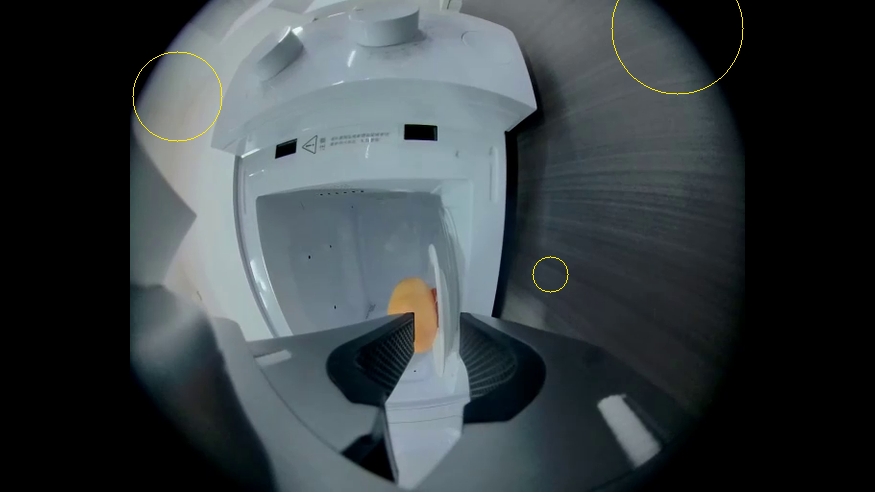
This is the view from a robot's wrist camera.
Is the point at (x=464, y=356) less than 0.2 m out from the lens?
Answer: yes
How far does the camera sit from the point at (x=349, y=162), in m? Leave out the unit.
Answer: 0.083
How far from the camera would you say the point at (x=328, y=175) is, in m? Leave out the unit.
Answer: 0.082
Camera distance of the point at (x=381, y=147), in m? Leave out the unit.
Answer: 0.085
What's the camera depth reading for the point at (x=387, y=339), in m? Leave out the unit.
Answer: 0.065
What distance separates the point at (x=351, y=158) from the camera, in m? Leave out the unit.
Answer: 0.083
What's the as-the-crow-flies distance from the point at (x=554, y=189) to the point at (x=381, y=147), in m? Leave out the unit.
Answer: 0.123
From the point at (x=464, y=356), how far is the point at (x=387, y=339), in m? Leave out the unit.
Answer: 0.063
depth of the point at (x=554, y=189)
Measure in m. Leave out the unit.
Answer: 0.081
